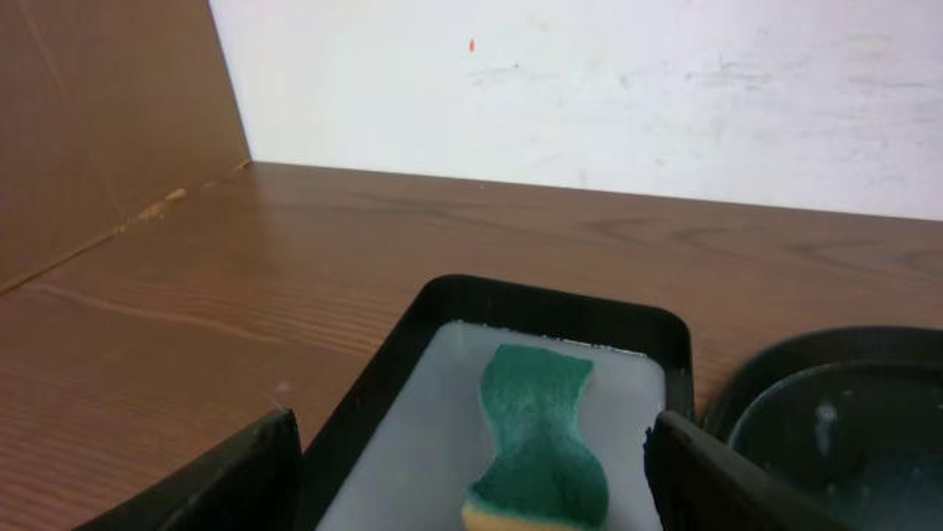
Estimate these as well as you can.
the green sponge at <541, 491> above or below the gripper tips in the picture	below
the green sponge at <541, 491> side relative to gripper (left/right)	right
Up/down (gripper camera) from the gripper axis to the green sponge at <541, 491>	down
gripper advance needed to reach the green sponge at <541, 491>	8.8cm
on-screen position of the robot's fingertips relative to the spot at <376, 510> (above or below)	above
